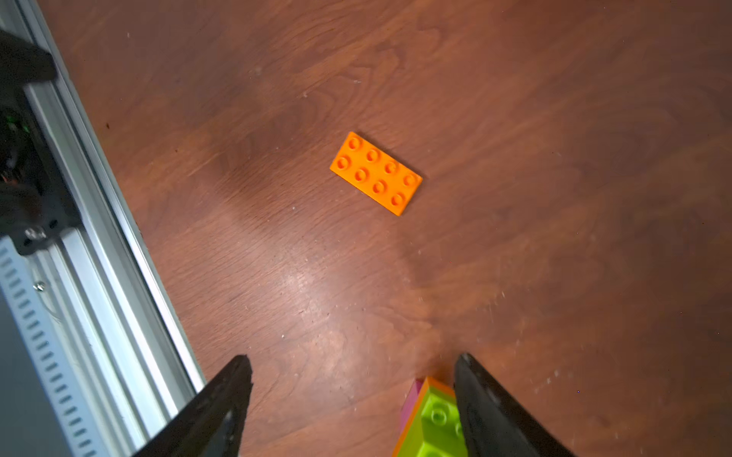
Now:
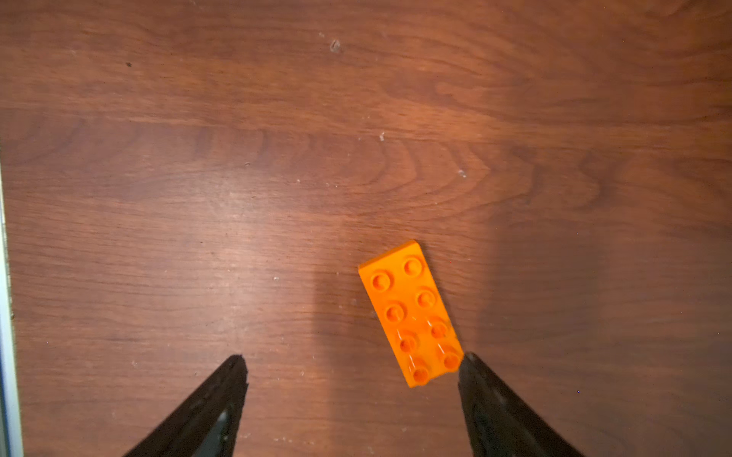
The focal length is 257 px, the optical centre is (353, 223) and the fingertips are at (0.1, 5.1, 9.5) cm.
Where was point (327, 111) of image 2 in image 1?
[273, 103]
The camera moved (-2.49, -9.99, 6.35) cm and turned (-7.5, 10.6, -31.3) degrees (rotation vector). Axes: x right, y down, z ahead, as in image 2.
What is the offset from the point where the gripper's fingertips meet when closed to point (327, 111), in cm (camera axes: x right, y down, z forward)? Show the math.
Match in image 1: (273, 103)
Lens distortion: small
With the camera's turn undone = (273, 103) rotated by (7.5, -10.6, 31.3) degrees = (308, 10)
Disparity in y = 10 − 111 = -101 px
Pixels from centre = 10 − 223 = -213 px
Depth = (focal length × move down − pixels from centre × move ahead) ÷ disparity = (257 × (-9.99) − (-213) × 6.35) ÷ (-101) = (-2567.43 − (-1352.55)) ÷ (-101) = -1214.88 ÷ (-101) = 12.0 cm
Right of the camera ≈ -1.2 cm
Down from the camera ≈ -4.9 cm
From the fingertips = (right, down, depth) − fingertips = (-1.2, -4.9, 12.0) − (0.1, 5.1, 9.5) = (-1.3, -10.0, 2.5) cm
Between the fingers? no
